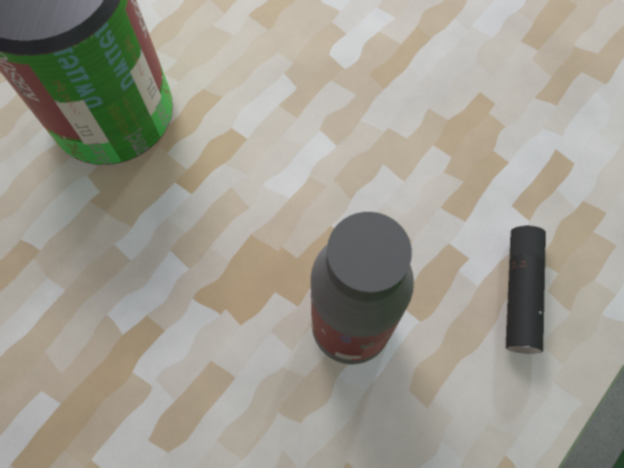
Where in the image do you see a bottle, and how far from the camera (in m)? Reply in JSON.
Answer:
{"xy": [361, 287], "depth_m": 0.214}

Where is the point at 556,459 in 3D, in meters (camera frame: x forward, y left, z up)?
(0.305, -0.120, -0.111)

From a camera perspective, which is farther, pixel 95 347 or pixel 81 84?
pixel 95 347

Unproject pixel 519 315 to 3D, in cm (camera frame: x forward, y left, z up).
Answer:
(31.4, -10.4, -4.1)

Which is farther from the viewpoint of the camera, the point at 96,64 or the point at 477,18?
the point at 477,18

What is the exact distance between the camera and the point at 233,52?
391 millimetres

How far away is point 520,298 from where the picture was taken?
317 mm

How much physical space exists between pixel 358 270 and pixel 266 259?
132 millimetres

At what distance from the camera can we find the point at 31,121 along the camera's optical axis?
1.228 feet

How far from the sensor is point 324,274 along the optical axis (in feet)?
0.78

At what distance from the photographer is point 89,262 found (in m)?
0.34

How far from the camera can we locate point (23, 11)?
0.27 m

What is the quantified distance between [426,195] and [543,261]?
7.3 centimetres

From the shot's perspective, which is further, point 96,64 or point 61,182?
point 61,182

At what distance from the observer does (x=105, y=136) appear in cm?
33.1

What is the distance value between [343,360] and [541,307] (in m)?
0.10

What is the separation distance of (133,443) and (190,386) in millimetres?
38

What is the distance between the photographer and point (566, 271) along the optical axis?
33.9 cm
